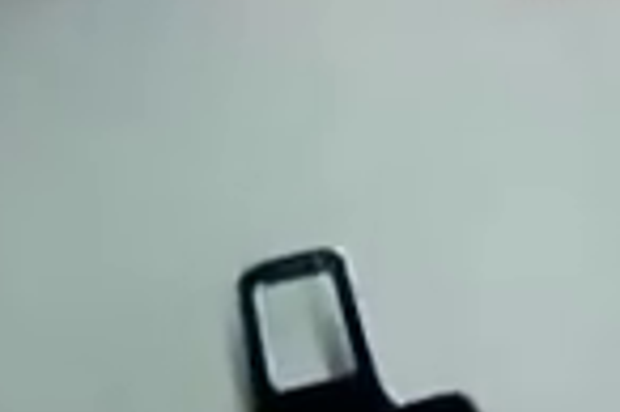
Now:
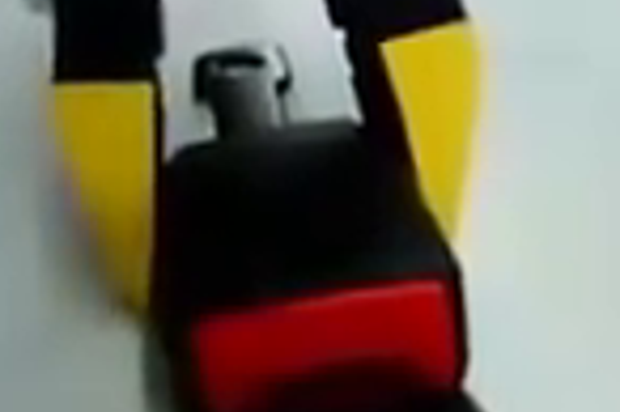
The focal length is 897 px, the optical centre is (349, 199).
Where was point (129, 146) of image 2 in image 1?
out of view
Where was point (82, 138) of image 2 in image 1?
out of view
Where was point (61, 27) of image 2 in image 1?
out of view
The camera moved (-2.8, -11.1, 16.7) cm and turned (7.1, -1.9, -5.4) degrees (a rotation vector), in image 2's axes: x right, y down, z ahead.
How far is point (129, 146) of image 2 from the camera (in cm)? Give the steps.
Match in image 1: out of view, so can't triangulate
Depth: about 17.2 cm
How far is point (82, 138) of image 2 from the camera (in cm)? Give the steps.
Match in image 1: out of view, so can't triangulate
Depth: about 17.1 cm
